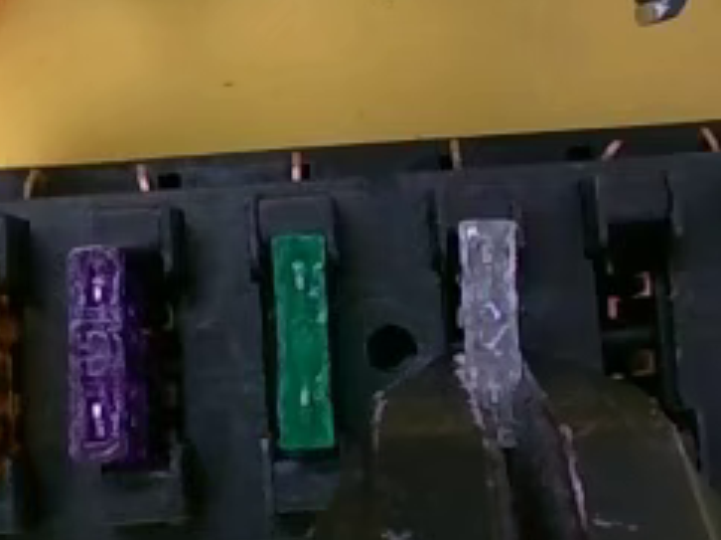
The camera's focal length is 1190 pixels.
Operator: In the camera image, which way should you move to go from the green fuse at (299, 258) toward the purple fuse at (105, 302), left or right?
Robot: Left.
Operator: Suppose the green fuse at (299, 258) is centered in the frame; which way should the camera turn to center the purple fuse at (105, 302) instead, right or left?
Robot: Left.
